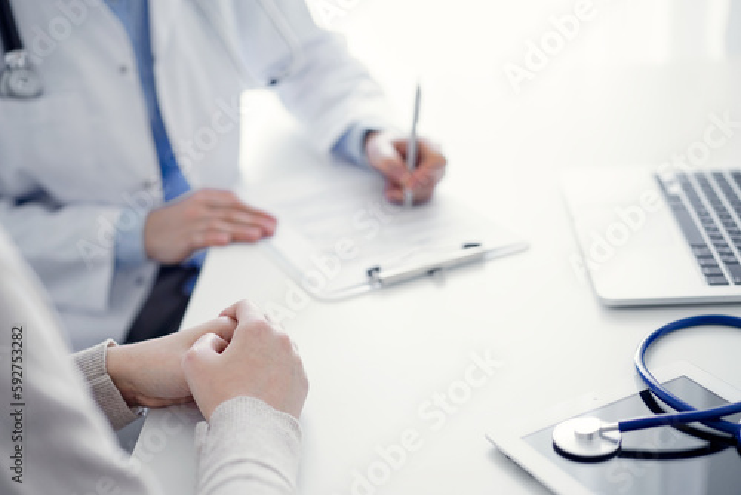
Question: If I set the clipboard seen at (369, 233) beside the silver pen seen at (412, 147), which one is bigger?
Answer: the clipboard

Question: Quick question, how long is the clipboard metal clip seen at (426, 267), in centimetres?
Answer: 11.3 cm

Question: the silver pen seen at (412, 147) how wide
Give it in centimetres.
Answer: 1.1 cm

